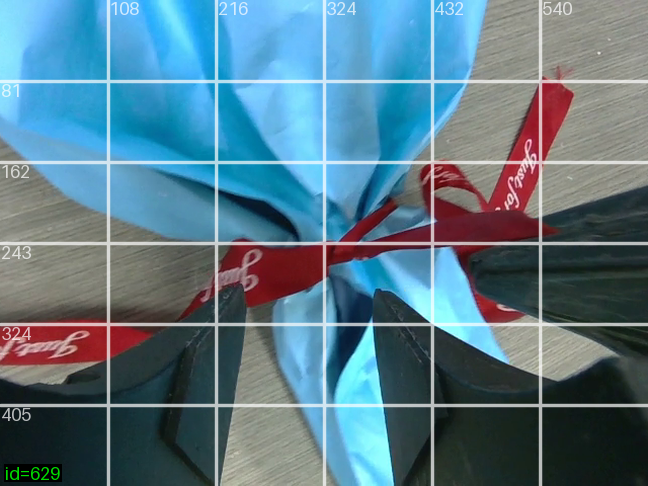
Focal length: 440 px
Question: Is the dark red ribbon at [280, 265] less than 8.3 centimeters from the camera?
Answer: no

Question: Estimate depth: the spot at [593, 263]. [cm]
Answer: 7.7 centimeters

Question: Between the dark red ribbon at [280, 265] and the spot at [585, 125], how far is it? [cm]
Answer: 23.0 centimeters

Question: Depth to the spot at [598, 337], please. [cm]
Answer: 9.5 centimeters

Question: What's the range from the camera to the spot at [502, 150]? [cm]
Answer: 26.0 centimeters

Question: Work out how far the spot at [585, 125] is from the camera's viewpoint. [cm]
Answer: 27.8 centimeters

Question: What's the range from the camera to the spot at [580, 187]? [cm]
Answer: 28.1 centimeters

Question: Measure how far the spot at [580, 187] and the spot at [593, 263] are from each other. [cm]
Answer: 23.9 centimeters

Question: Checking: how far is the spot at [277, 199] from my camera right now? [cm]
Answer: 16.4 centimeters

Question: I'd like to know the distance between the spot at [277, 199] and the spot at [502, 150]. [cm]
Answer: 16.1 centimeters

